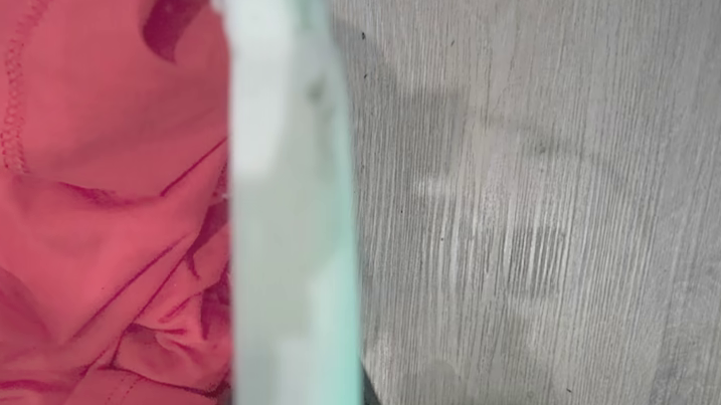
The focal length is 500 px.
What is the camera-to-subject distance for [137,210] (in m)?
0.13

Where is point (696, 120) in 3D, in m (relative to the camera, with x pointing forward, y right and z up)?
(0.346, 0.211, 0.051)

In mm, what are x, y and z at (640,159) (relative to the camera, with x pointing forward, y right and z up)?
(348, 178, 27)

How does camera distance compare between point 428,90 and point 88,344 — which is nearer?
point 88,344

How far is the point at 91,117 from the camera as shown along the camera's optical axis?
10.9 centimetres

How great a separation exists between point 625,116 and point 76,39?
13.09 inches

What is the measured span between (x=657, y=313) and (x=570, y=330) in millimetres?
58

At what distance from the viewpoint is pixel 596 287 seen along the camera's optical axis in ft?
1.16

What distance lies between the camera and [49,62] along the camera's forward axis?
0.344ft

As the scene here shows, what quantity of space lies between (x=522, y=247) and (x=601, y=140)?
0.08 m

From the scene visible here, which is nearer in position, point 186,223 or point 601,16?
point 186,223

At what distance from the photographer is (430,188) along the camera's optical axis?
34.5cm

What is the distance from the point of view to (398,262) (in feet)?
1.12

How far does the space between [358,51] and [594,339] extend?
25.4 cm

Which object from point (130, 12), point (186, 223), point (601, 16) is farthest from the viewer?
point (601, 16)

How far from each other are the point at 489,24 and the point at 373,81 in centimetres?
8.0

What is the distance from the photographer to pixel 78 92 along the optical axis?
107 mm

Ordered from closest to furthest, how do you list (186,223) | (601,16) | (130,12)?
(130,12) → (186,223) → (601,16)

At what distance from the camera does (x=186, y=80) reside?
0.12 metres

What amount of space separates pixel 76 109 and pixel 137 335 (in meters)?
0.08

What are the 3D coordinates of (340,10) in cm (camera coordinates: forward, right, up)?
(34.2, -1.5, 12.5)

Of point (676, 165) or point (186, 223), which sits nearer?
point (186, 223)

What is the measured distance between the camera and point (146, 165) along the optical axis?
0.403ft
